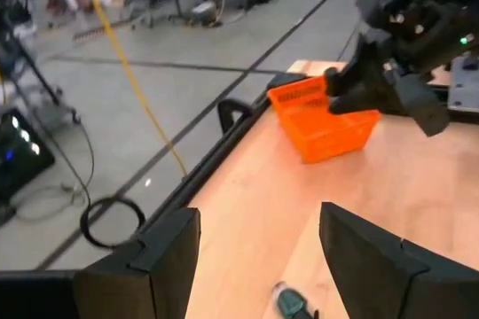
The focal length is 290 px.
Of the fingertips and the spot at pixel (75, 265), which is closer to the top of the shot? The fingertips
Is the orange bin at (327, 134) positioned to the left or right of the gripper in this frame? Right
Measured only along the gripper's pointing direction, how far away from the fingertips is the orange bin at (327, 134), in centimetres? 26.2 centimeters
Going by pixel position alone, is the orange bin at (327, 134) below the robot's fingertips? No
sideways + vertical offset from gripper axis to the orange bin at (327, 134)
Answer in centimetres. Right by 11.1 centimeters / down by 3.6 centimeters
